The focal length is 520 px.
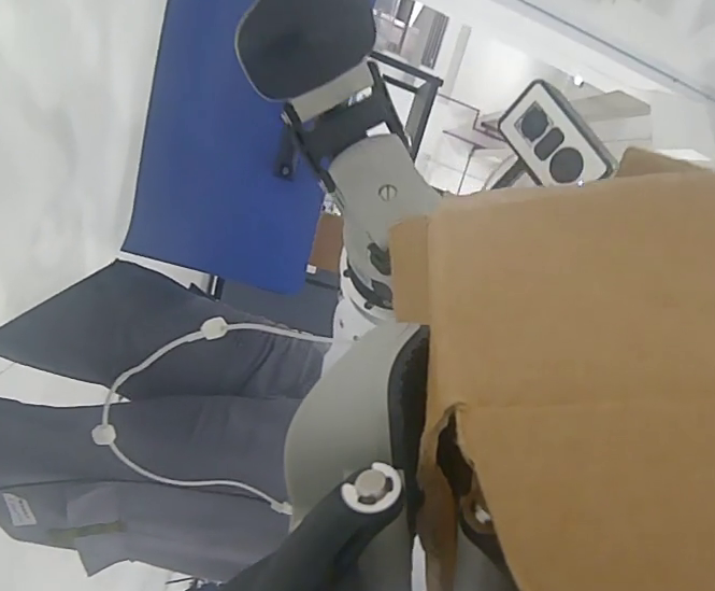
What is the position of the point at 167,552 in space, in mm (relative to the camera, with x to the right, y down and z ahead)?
(-250, 332, 662)

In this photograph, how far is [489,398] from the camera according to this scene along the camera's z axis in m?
0.083

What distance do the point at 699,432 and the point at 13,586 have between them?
2642 millimetres

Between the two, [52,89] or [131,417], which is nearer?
[52,89]

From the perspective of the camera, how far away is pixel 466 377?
8.9 centimetres

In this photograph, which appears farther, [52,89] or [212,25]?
[212,25]

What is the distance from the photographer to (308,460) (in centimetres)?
10.4

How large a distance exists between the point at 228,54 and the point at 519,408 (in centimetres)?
60.4

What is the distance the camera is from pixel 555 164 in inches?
10.77

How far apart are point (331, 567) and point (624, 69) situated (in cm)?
665.0

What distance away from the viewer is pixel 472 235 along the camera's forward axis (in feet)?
0.405

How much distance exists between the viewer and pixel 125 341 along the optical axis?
32.87 inches

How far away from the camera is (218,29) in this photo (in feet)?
1.942

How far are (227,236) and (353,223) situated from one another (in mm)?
409

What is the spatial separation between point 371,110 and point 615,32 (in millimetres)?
6571

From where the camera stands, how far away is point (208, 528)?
0.661m

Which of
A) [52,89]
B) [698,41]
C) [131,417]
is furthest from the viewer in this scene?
[698,41]

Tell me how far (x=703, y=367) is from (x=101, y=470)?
752 millimetres

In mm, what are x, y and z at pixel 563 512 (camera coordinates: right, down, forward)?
(29, 30, 66)

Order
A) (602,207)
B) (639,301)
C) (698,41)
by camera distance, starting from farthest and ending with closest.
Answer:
(698,41) > (602,207) > (639,301)

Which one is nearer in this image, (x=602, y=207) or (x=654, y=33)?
(x=602, y=207)

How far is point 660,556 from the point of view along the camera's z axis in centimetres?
5.9

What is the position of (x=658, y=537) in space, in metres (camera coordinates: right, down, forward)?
(0.040, 0.032, 0.060)
